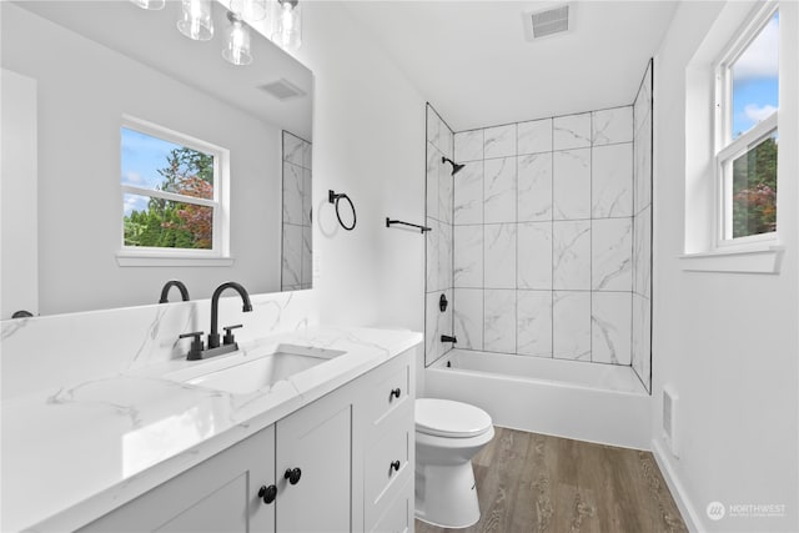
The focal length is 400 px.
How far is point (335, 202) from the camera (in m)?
1.943
